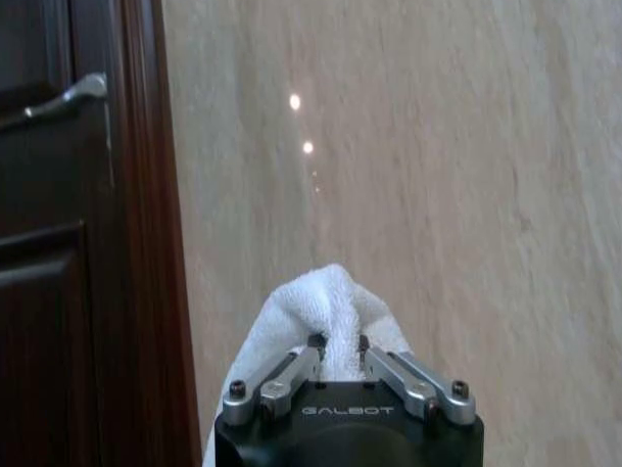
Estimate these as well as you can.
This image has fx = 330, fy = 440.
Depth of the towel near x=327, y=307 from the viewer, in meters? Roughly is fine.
Approx. 0.20 m.
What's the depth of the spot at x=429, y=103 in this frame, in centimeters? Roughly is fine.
Approx. 37 cm.
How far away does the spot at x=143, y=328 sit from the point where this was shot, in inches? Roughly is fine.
Approx. 14 in.
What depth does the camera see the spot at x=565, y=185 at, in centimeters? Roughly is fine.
Approx. 35 cm.
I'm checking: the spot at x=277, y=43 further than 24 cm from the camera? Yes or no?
Yes.
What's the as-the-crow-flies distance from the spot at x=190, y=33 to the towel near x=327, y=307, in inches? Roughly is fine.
Approx. 13 in.
